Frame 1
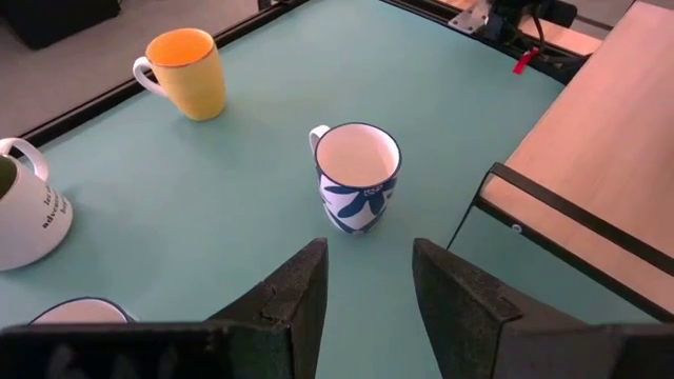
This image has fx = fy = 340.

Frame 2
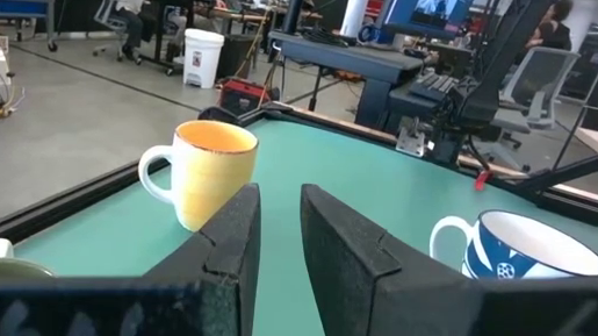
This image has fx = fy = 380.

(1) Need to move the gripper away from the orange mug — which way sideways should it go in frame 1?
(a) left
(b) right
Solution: b
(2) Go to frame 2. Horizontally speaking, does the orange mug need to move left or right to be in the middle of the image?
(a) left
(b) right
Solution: b
